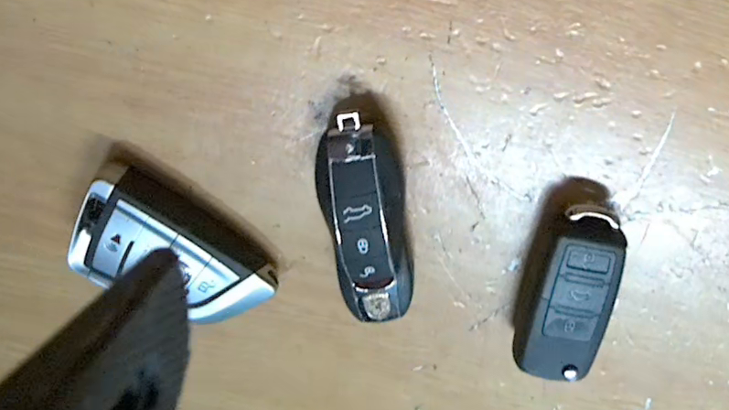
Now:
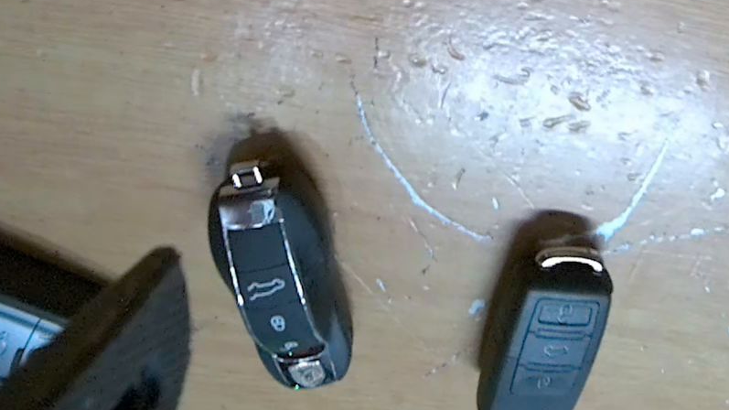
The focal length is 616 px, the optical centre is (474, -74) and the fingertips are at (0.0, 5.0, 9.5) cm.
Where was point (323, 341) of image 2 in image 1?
[394, 273]
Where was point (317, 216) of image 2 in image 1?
[396, 164]
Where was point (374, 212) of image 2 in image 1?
[438, 169]
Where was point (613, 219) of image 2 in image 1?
[627, 188]
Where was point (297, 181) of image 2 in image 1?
[385, 132]
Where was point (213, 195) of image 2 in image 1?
[320, 139]
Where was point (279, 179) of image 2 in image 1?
[372, 127]
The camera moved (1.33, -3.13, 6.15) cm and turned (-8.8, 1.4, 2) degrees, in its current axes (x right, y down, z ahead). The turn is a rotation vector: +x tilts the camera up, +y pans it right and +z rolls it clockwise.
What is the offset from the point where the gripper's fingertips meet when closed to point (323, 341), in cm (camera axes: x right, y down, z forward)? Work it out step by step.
In image 1: (394, 273)
Lens distortion: small
Without the rotation = (394, 273) rotated by (8.8, -1.4, -2) degrees = (395, 161)
Shift in y = 161 - 341 = -180 px
Pixels from centre = 161 - (-74) = 235 px
Depth = (focal length * move down - pixels from centre * move ahead) / shift = (616 * (-3.13) - 235 * 6.15) / (-180) = (-1928.08 - 1445.25) / (-180) = -3373.33 / (-180) = 18.7 cm
Right of the camera: about -4.7 cm
Down from the camera: about 11.8 cm
From the fingertips = (right, down, depth) - fingertips = (-4.7, 11.8, 18.7) - (0.0, 5.0, 9.5) = (-4.7, 6.8, 9.2) cm
Between the fingers? no
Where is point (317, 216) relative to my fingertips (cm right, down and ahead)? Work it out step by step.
In image 1: (396, 164)
Lens distortion: small
Without the rotation = (396, 164) rotated by (8.8, -1.4, -2) degrees = (391, 64)
Shift in y = 64 - 216 = -152 px
Pixels from centre = 64 - (-74) = 138 px
Depth = (focal length * move down - pixels from centre * move ahead) / shift = (616 * (-3.13) - 138 * 6.15) / (-152) = (-1928.08 - 848.7) / (-152) = -2776.78 / (-152) = 18.3 cm
Right of the camera: about -4.7 cm
Down from the camera: about 8.1 cm
From the fingertips = (right, down, depth) - fingertips = (-4.7, 8.1, 18.3) - (0.0, 5.0, 9.5) = (-4.7, 3.1, 8.8) cm
Between the fingers? no
